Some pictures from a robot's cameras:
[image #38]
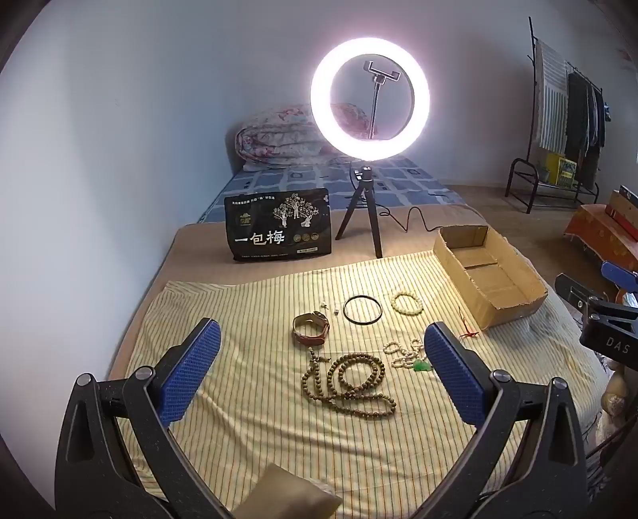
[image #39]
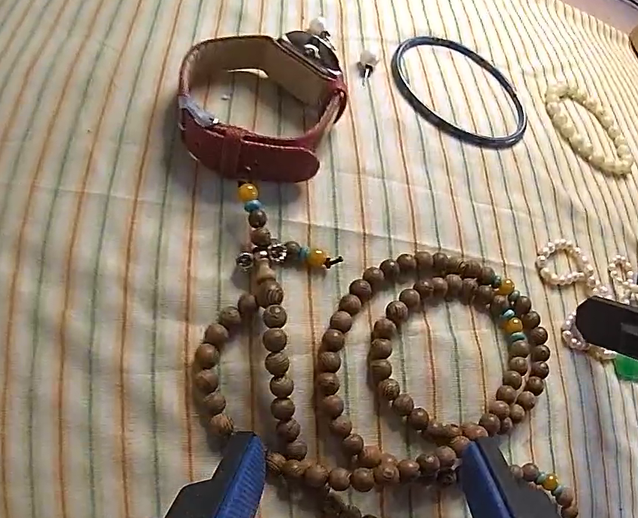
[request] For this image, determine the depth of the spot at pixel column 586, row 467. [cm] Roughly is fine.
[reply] 14 cm.
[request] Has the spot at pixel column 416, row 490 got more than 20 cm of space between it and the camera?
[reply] No.
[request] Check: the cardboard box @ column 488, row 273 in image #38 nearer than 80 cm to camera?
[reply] Yes.
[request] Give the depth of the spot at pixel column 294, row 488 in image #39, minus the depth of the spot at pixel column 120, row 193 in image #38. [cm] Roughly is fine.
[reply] -28 cm.
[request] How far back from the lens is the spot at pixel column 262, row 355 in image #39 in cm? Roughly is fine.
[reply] 13 cm.
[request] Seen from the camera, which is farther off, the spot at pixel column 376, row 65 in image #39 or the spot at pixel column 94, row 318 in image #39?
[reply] The spot at pixel column 376, row 65 in image #39.
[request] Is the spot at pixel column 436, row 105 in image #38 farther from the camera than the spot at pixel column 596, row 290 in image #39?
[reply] Yes.
